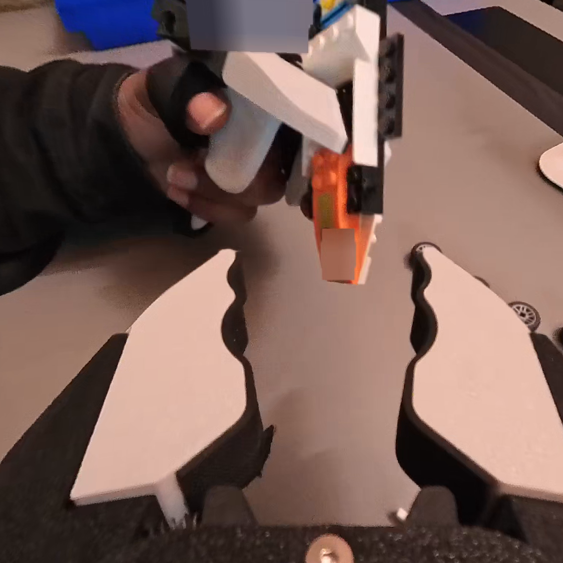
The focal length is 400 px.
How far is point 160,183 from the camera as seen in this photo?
0.827 feet

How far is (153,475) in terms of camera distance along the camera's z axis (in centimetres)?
6.6

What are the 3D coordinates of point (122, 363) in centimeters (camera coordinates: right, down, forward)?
(-3.2, 1.7, 8.8)

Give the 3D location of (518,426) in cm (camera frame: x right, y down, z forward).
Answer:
(4.2, 2.5, 6.6)

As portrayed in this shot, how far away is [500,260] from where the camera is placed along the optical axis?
0.840 ft

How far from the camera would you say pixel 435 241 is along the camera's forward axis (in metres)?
0.274

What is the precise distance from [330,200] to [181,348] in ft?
0.243

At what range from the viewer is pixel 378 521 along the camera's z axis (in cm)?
17.7

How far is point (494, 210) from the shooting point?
11.20 inches

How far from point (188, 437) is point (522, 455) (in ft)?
0.182

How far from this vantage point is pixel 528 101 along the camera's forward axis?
370mm

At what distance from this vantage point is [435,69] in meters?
0.425

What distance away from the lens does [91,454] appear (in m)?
0.071

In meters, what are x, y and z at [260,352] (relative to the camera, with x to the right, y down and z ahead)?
(-0.010, 0.041, 0.238)
